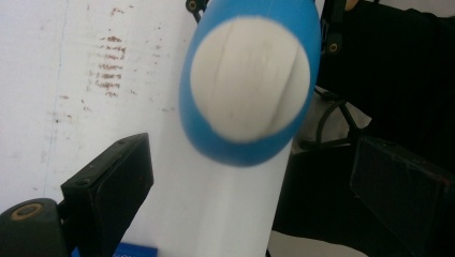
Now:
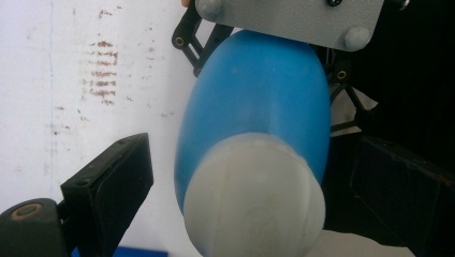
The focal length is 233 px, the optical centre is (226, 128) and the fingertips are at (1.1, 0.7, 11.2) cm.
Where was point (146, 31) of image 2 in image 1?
[155, 30]
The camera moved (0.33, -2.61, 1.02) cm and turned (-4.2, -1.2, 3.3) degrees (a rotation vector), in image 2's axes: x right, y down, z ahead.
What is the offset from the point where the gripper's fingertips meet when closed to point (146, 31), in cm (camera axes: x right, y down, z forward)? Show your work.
Match in image 1: (155, 30)
Lens distortion: small
Corrected for the turn = (155, 30) rotated by (4.2, 1.2, -3.3) degrees = (152, 14)
Disparity in y = 14 − 31 = -17 px
Pixels from centre = 14 − 128 = -114 px
Depth = (focal length × move down − pixels from centre × move ahead) ÷ disparity = (233 × (-2.61) − (-114) × 1.02) ÷ (-17) = (-608.13 − (-116.28)) ÷ (-17) = -491.85 ÷ (-17) = 28.9 cm
Right of the camera = (x − centre x) × depth ÷ focal length = (146 − 226) × 28.9 ÷ 233 = -9.9 cm
Down from the camera = (y − centre y) × depth ÷ focal length = (31 − 128) × 28.9 ÷ 233 = -12.0 cm
Offset = (right, down, depth) − fingertips = (-9.9, -12.0, 28.9) − (1.1, 0.7, 11.2) = (-11.0, -12.7, 17.7) cm
Would the fingertips close on that exact spot? no
